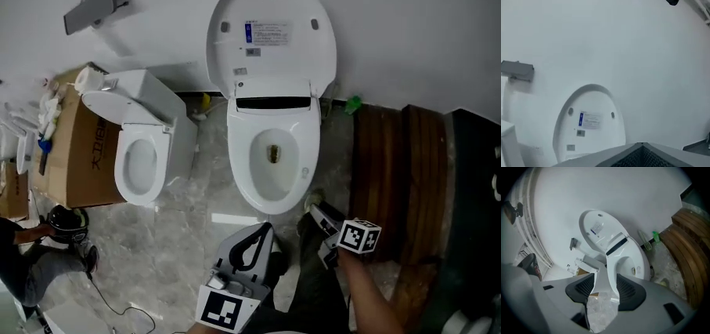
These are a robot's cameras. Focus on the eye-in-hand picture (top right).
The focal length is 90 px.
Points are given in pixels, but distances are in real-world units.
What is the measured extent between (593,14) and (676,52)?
86.1cm

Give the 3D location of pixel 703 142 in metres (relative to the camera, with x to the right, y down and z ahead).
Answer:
(1.636, 1.043, 0.821)

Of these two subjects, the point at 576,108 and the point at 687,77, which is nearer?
the point at 576,108

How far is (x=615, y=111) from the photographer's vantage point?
24.37 inches

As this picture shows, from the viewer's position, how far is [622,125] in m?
0.577

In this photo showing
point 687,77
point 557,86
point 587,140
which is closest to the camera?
point 587,140

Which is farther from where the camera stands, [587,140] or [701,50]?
[701,50]

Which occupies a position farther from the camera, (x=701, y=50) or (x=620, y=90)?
(x=701, y=50)

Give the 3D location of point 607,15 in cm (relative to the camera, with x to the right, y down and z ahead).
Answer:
(-2.0, -54.2, 70.0)

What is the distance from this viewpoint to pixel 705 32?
848 mm

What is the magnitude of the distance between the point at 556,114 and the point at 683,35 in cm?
145.7

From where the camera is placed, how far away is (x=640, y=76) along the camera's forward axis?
0.716 m

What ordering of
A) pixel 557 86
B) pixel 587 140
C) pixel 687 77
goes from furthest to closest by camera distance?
pixel 687 77
pixel 557 86
pixel 587 140

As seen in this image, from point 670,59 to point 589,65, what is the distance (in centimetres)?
73.4

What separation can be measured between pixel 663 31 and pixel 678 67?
0.406 meters

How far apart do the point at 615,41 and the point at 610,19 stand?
193 millimetres

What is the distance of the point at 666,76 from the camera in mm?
743

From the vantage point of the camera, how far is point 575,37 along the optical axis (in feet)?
2.221

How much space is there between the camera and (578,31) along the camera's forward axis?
67.9 centimetres

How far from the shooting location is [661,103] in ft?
2.401

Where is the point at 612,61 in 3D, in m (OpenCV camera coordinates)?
(0.045, -0.163, 0.698)

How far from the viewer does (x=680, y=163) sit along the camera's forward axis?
0.040m

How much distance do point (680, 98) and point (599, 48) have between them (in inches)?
36.54
